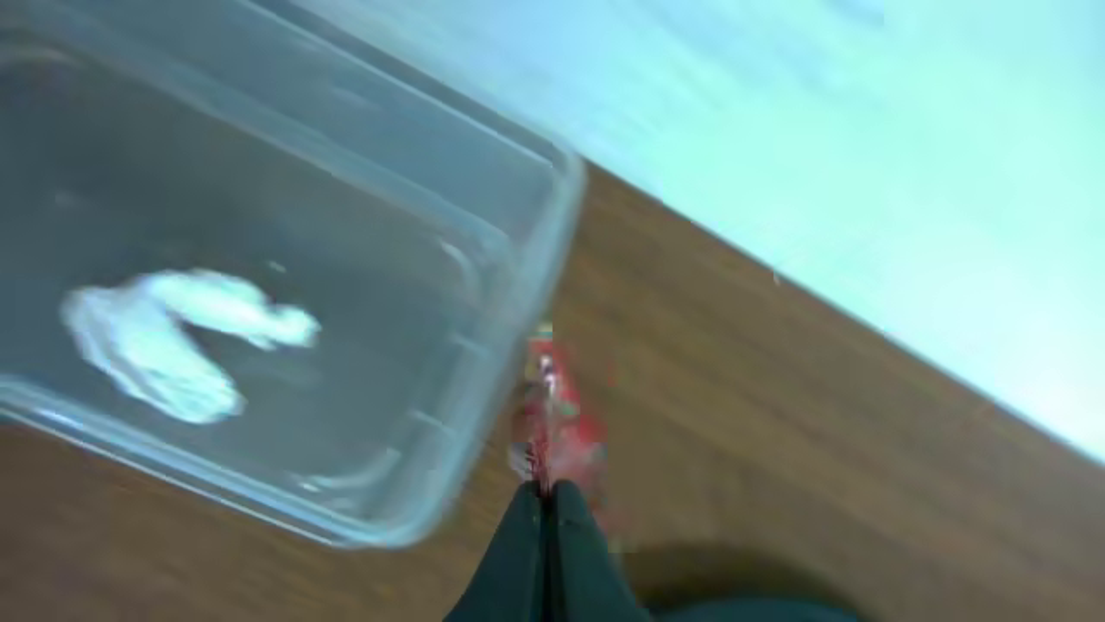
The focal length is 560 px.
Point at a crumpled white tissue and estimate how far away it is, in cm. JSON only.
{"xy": [173, 337], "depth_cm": 24.8}
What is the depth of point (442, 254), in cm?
33.4
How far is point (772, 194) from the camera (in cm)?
37.1
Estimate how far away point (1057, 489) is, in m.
0.430
